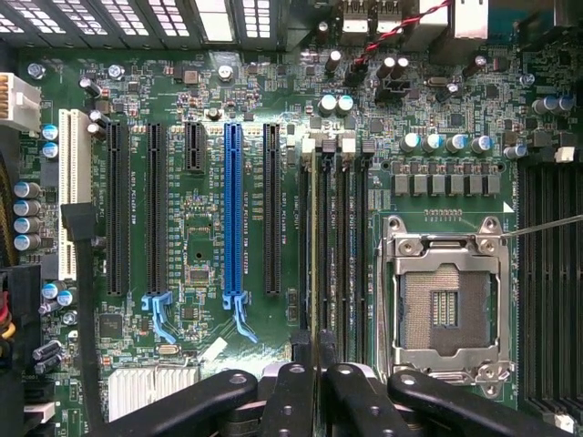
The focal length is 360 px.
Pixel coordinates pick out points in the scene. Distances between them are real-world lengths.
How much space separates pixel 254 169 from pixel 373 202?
2.66 inches

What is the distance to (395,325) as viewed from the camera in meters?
0.20

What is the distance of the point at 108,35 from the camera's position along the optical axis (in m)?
0.18

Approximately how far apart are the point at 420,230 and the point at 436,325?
0.05m

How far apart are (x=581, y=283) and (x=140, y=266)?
0.25 m

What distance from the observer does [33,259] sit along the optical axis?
18.9cm

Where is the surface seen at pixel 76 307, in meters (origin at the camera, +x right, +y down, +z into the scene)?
(-0.114, 0.045, 0.190)

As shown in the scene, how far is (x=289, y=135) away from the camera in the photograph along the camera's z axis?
0.646ft

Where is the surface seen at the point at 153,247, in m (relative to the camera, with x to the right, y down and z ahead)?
(-0.073, 0.013, 0.191)

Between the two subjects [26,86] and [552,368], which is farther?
[552,368]

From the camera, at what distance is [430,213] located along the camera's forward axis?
0.20 m

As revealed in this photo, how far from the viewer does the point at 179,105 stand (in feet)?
0.64

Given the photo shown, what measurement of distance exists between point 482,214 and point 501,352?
7.8 centimetres

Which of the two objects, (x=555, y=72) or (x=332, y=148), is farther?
(x=555, y=72)

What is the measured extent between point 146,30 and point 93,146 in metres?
0.07

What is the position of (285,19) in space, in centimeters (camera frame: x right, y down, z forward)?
(-0.2, -9.7, 17.0)

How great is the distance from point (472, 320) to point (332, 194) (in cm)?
10.5

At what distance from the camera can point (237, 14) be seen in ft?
0.54

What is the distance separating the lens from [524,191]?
202 mm

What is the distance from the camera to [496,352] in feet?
0.65
